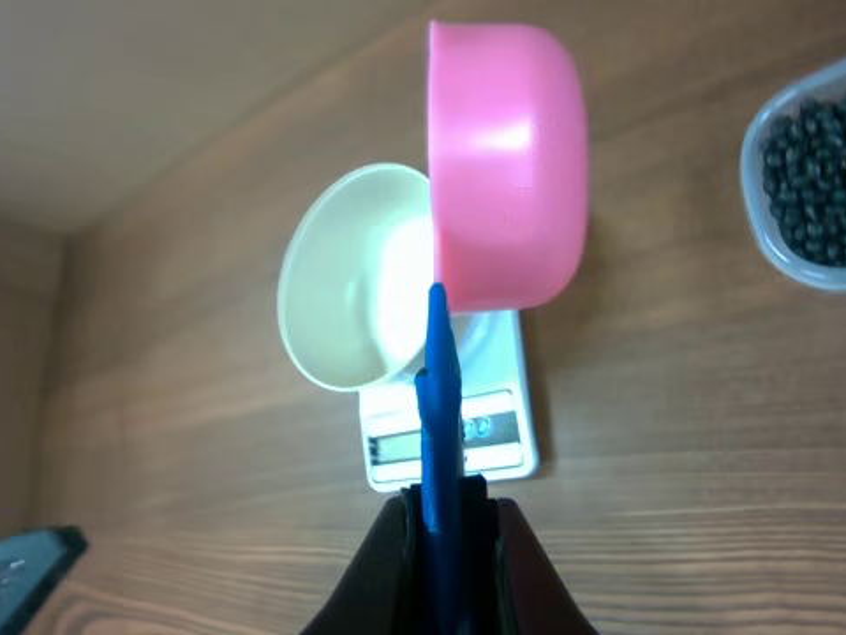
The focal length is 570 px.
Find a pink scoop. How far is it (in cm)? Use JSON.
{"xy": [506, 115], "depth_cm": 11.4}
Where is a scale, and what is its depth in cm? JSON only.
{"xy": [499, 438], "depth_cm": 41.1}
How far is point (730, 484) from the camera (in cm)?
34.0
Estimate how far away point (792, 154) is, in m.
0.292
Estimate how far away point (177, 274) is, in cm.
74.3
